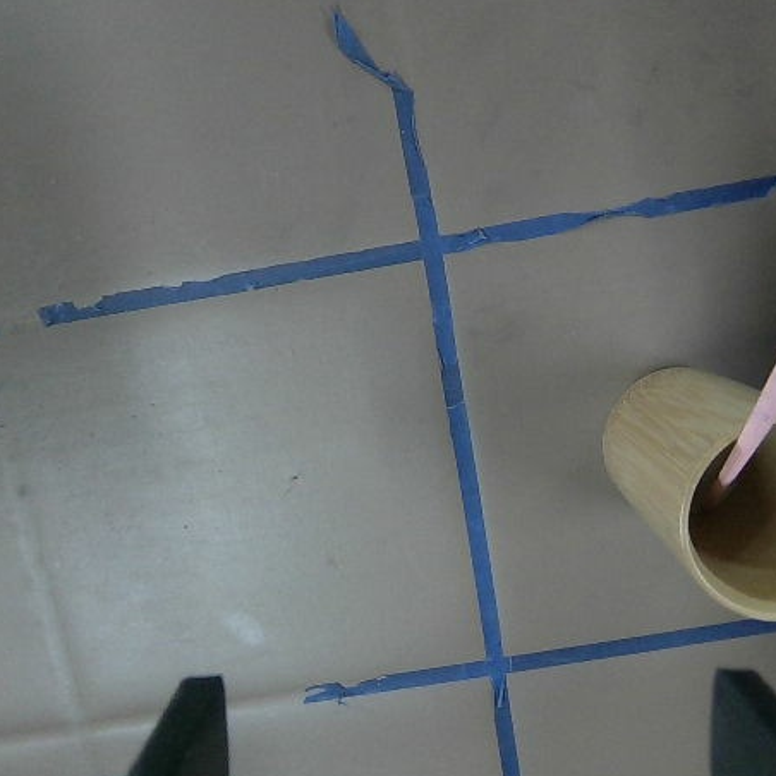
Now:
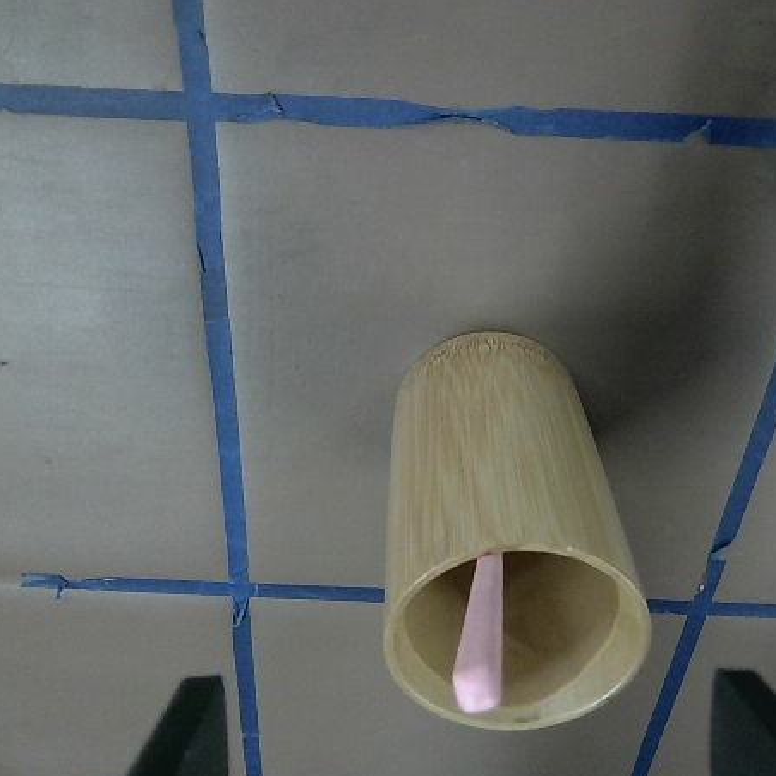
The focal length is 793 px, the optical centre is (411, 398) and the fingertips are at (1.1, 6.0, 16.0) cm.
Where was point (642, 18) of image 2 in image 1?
[715, 123]
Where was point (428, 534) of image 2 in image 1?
[691, 449]
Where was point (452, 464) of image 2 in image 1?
[684, 415]
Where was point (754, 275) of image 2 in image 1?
out of view
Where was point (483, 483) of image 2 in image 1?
[715, 409]
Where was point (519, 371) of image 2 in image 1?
[702, 376]
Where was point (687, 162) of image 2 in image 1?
[774, 209]
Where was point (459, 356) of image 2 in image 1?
[649, 382]
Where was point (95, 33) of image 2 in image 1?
[359, 214]
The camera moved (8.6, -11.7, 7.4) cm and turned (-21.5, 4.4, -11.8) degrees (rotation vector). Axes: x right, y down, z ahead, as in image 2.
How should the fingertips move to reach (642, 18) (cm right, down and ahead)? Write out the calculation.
In image 1: (715, 123)
Lens distortion: small
Corrected for the turn = (715, 123) rotated by (21.5, -4.4, 11.8) degrees = (796, -178)
Shift in y = -178 − 18 = -196 px
Pixels from centre = -178 − 398 = -576 px
Depth = (focal length × move down − pixels from centre × move ahead) / shift = (793 × (-11.7) − (-576) × 7.4) / (-196) = (-9278.1 − (-4262.4)) / (-196) = -5015.7 / (-196) = 25.6 cm
Right of the camera = (x − centre x) × depth / focal length = (642 − 411) × 25.6 / 793 = 7.5 cm
Down from the camera = (y − centre y) × depth / focal length = (18 − 398) × 25.6 / 793 = -12.3 cm
From the fingertips = (right, down, depth) − fingertips = (7.5, -12.3, 25.6) − (1.1, 6.0, 16.0) = (6.4, -18.3, 9.6) cm
Is that point where the fingertips would close? no
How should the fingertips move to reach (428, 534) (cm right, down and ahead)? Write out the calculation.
In image 1: (691, 449)
Lens distortion: small
Corrected for the turn = (691, 449) rotated by (21.5, -4.4, 11.8) degrees = (647, 200)
Shift in y = 200 − 534 = -334 px
Pixels from centre = 200 − 398 = -198 px
Depth = (focal length × move down − pixels from centre × move ahead) / shift = (793 × (-11.7) − (-198) × 7.4) / (-334) = (-9278.1 − (-1465.2)) / (-334) = -7812.9 / (-334) = 23.4 cm
Right of the camera = (x − centre x) × depth / focal length = (428 − 411) × 23.4 / 793 = 0.5 cm
Down from the camera = (y − centre y) × depth / focal length = (534 − 398) × 23.4 / 793 = 4.0 cm
From the fingertips = (right, down, depth) − fingertips = (0.5, 4.0, 23.4) − (1.1, 6.0, 16.0) = (-0.6, -2.0, 7.4) cm
Is that point where the fingertips would close? no
